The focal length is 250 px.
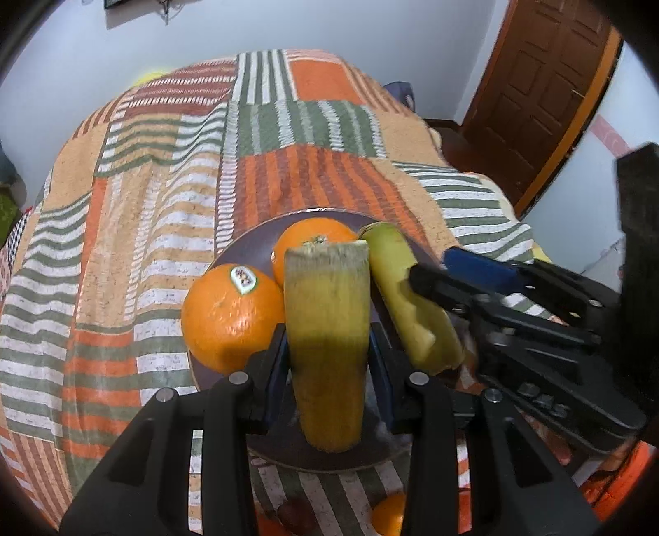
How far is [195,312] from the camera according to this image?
4.72 inches

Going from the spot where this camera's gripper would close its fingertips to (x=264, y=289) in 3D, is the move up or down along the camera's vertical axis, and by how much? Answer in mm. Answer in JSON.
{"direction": "up", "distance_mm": 22}

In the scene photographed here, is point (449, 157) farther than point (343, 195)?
Yes

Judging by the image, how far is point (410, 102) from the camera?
1095mm

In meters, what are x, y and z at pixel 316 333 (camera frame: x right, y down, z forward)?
(-0.005, 0.026, 0.095)

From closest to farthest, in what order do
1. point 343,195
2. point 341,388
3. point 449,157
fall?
point 341,388 → point 343,195 → point 449,157

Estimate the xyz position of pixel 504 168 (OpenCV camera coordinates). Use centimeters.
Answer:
(130.4, -73.8, 147.5)

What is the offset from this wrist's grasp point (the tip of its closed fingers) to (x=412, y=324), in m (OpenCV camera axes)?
(0.048, -0.001, 0.009)

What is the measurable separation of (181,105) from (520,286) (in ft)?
1.422

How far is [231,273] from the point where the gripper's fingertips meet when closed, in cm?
6.2

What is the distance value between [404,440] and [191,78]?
541 millimetres

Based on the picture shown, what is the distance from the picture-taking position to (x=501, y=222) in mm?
267

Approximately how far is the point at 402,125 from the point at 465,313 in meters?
0.360

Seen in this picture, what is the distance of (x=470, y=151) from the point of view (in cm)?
161.2

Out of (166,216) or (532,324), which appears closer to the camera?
(532,324)

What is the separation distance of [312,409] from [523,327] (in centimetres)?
9.5

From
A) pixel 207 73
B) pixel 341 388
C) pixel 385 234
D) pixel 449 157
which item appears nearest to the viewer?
pixel 341 388

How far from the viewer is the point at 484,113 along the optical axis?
1.411 metres

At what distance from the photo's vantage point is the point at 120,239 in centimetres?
18.1

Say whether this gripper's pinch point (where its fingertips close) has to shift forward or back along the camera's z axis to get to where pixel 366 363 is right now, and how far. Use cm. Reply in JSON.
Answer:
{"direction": "back", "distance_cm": 2.7}

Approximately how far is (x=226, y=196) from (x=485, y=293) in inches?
8.95

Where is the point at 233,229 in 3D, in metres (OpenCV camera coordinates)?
(-0.085, -0.032, 0.208)

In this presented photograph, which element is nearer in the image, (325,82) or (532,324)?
(532,324)

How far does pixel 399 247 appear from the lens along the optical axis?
6.57 inches

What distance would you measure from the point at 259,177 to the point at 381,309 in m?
0.171

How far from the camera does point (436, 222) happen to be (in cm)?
23.4

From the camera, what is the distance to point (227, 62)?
0.335 metres
